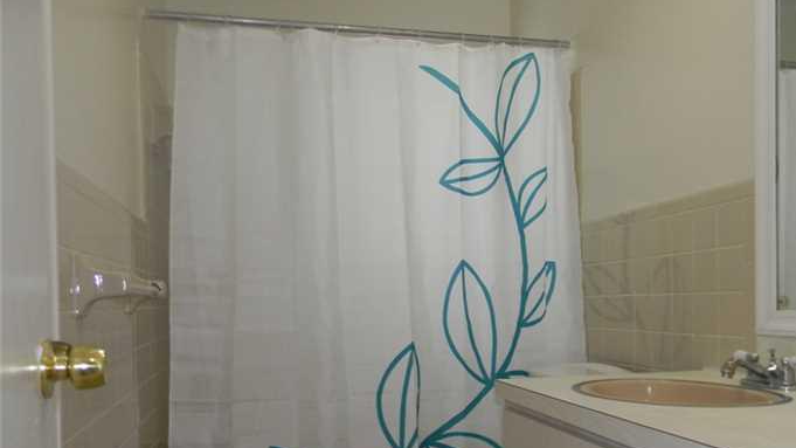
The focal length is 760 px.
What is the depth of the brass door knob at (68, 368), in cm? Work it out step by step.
Edges: (38, 368), (106, 368)
Physical size: about 7.5 cm
Size in pixels = 106 - 38 = 68 px
Distance from the camera = focal length * physical size / size in pixels = 760 * 7.5 / 68 = 83.8 cm
